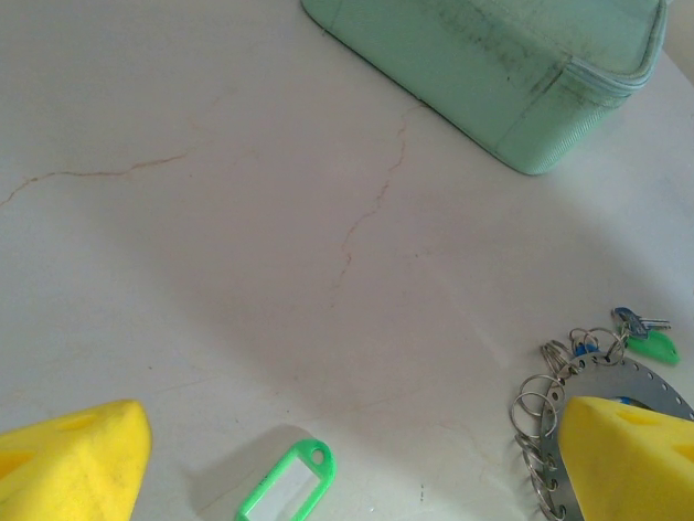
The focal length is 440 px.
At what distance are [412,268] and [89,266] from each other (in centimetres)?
16.4

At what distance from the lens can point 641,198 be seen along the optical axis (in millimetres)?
376

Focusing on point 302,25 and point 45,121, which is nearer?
point 45,121

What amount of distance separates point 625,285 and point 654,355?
0.173ft

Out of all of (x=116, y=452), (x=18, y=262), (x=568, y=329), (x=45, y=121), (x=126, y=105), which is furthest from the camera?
(x=568, y=329)

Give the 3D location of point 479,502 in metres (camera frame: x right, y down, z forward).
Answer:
(0.061, 0.112, 0.199)

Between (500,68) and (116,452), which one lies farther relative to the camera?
(500,68)

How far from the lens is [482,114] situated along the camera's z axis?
0.31m

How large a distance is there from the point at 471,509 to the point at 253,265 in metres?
0.15

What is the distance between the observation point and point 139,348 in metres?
0.18

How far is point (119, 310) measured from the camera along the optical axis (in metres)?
0.19

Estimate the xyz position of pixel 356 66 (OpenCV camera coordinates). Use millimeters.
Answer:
(8, -147, 328)

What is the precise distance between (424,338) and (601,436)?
15.3 cm

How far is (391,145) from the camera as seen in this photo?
0.976 feet

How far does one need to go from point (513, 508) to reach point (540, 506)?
0.01 m

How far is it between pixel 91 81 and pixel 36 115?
1.46 inches

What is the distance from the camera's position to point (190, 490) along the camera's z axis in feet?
0.54

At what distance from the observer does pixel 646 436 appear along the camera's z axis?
7.1 centimetres

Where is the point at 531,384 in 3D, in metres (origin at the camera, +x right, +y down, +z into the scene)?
(0.103, 0.069, 0.241)

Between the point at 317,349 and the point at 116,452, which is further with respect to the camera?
the point at 317,349

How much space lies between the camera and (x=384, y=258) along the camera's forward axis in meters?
0.25

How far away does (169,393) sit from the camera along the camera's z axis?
0.583 ft

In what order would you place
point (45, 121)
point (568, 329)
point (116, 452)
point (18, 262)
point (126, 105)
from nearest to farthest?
point (116, 452) < point (18, 262) < point (45, 121) < point (126, 105) < point (568, 329)
